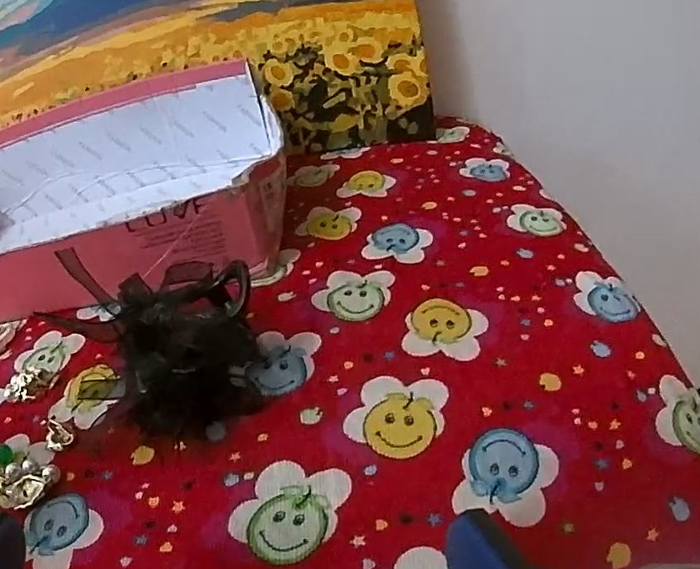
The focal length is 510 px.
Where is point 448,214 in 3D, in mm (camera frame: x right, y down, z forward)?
(58, -41, 294)

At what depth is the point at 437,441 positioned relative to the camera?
0.170 m

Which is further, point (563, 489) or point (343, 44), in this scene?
point (343, 44)

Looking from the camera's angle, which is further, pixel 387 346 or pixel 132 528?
pixel 387 346

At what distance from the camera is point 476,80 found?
1.390 feet

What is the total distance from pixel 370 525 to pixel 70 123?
360mm

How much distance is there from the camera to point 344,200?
32.1 centimetres

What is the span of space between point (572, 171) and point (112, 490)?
1.556ft

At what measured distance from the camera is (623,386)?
0.590 ft

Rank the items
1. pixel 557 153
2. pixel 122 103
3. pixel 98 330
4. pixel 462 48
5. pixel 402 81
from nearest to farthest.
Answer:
pixel 98 330 → pixel 122 103 → pixel 402 81 → pixel 462 48 → pixel 557 153

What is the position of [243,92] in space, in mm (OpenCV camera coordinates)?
(-70, -141, 346)

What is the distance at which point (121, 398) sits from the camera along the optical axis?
20.0 cm

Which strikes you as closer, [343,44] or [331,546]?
[331,546]

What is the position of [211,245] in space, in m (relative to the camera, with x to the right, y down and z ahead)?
(-0.067, -0.020, 0.245)

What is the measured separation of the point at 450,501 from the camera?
15.1cm

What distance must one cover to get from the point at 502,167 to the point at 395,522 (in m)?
0.271

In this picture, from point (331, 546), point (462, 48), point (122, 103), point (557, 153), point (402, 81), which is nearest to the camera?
point (331, 546)

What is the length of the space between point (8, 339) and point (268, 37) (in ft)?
0.916

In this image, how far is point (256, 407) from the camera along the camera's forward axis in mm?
191

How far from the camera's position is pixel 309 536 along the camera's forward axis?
0.144 metres

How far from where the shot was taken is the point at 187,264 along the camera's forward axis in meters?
0.229

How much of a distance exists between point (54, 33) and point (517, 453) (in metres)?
0.417
